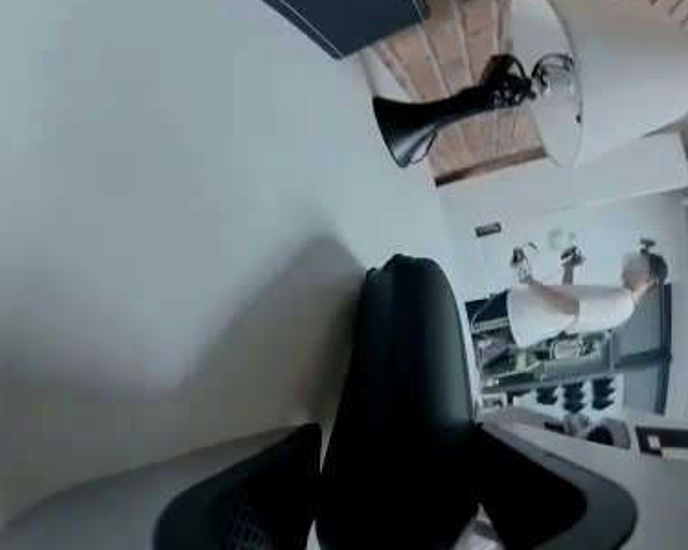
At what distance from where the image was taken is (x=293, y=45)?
7.00 inches

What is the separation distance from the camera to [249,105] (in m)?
0.134

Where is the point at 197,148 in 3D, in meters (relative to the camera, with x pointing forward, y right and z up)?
(0.105, -0.060, 0.051)

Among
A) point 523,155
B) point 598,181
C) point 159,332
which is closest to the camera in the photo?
point 159,332

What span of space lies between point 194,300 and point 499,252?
1483 mm

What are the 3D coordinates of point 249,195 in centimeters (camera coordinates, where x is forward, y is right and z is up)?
(12.5, -4.4, 3.6)

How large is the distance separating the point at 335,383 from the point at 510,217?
138.0 centimetres

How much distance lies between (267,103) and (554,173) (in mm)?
1431

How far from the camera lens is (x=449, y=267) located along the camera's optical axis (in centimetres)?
48.7

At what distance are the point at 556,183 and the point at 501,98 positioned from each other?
1166 millimetres

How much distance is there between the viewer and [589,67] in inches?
5.86

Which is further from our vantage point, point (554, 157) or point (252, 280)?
point (554, 157)

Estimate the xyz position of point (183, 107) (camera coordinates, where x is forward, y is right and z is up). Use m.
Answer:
(0.101, -0.068, 0.068)

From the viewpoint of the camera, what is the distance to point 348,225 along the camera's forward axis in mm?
198

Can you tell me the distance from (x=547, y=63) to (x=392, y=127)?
199mm

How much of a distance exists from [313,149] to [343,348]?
5.05 inches

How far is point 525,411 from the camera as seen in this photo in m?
0.164

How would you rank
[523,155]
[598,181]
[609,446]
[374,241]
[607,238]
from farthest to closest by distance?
[607,238] → [523,155] → [598,181] → [374,241] → [609,446]

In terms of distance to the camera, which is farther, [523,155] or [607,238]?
[607,238]

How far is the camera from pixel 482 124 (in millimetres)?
764

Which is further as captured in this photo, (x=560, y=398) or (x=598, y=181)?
(x=560, y=398)

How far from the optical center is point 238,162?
12.3cm

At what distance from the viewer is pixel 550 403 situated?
248.3 centimetres
